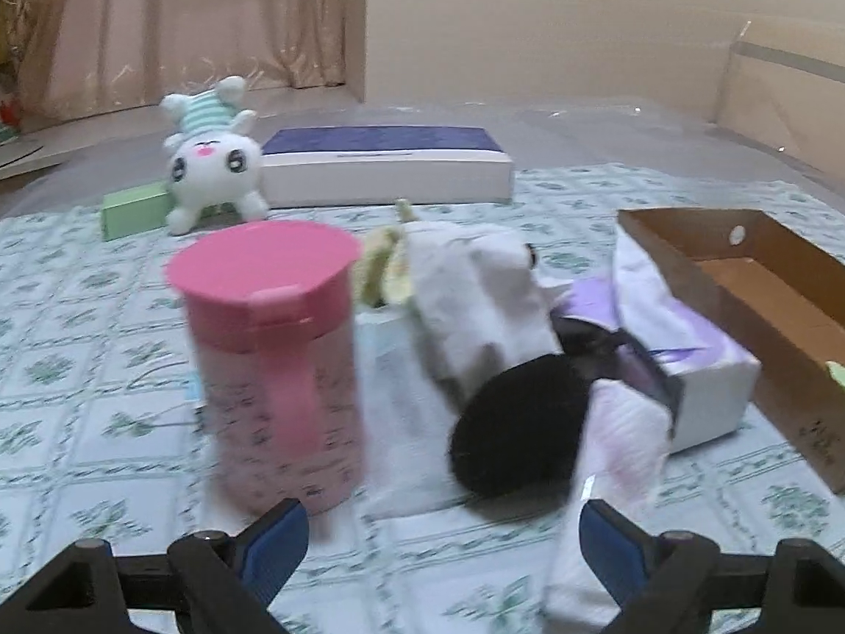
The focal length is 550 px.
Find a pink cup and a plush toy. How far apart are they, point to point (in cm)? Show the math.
Pink cup: pixel (265, 292), depth ≈ 20.5 cm
Plush toy: pixel (216, 162), depth ≈ 56.7 cm
Offset across the image ≈ 29.2 cm
Depth offset = 56.7 - 20.5 = 36.2 cm
Straight-line distance = √(offset across the image² + depth offset²) = √(29.2² + 36.2²) = 46.5 cm
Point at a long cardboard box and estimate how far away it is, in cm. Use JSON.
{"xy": [780, 295], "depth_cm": 51.4}
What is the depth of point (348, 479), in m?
0.29
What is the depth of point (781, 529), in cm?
27.3
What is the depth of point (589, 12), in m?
1.33
